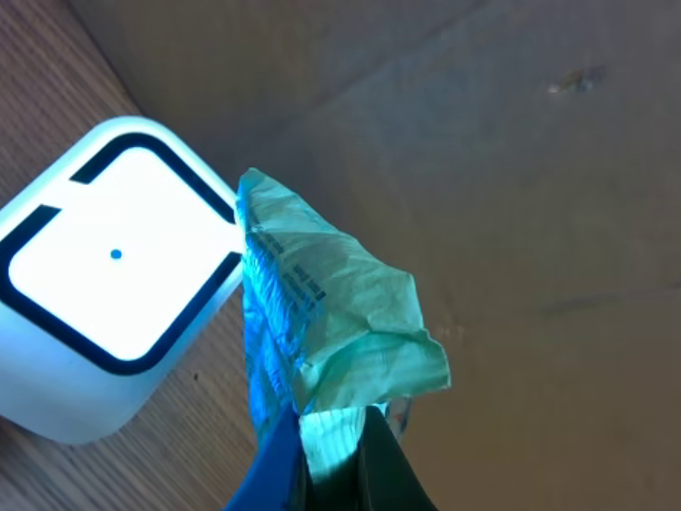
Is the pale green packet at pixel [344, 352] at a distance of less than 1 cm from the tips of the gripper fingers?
no
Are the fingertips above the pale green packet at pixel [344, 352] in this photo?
no
